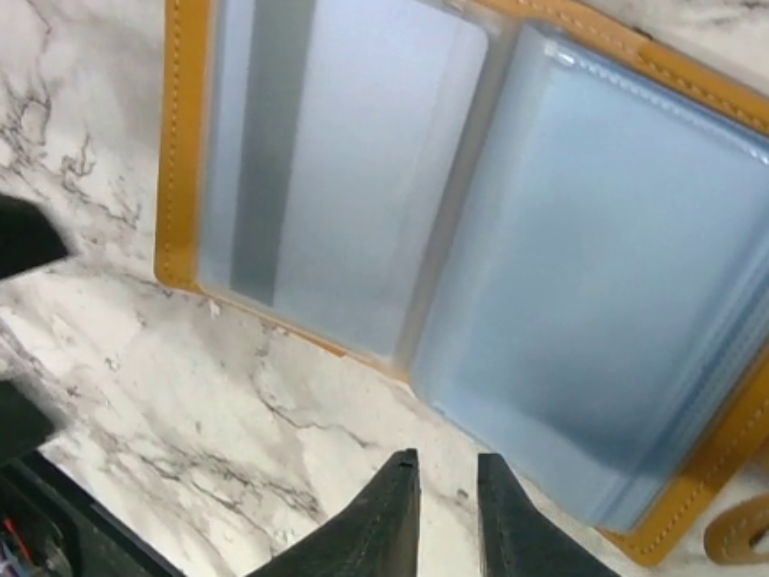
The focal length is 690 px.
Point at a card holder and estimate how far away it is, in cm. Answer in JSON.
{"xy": [607, 256], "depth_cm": 13.6}
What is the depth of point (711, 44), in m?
0.121
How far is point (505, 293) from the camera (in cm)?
15.3
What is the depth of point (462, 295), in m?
0.160
